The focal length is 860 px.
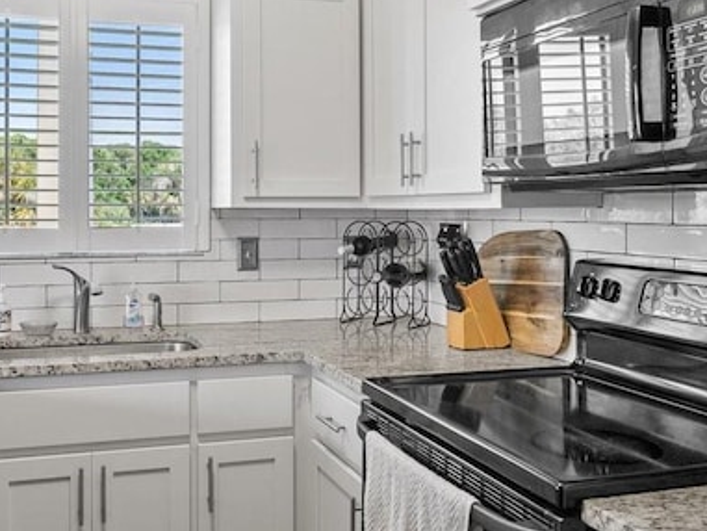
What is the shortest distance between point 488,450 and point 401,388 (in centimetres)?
50

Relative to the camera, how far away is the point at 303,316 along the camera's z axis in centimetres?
326

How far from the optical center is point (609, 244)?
227cm

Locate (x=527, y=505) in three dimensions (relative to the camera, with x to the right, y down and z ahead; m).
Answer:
(0.27, 0.37, 1.39)

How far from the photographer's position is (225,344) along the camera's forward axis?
106 inches

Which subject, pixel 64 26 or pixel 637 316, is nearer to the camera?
pixel 637 316

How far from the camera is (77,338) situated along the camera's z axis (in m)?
2.86

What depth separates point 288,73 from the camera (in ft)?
9.46

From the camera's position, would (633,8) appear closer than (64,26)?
Yes

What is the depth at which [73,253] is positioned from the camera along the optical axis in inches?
116

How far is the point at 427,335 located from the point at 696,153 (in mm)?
1470

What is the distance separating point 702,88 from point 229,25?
5.78 ft

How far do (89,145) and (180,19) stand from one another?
0.57 metres

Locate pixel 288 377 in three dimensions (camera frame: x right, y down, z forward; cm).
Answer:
(-20, 33, 259)

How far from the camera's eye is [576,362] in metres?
2.24

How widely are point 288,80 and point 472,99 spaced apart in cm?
81

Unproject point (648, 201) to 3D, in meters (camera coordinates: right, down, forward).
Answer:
(0.70, -0.16, 2.13)

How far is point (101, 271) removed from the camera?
2.98 m

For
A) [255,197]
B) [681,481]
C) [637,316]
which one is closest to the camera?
[681,481]

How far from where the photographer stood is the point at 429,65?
253cm

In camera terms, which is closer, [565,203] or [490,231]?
[565,203]

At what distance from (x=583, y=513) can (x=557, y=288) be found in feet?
3.94

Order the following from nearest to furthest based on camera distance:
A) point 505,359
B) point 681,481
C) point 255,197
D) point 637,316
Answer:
point 681,481 < point 637,316 < point 505,359 < point 255,197
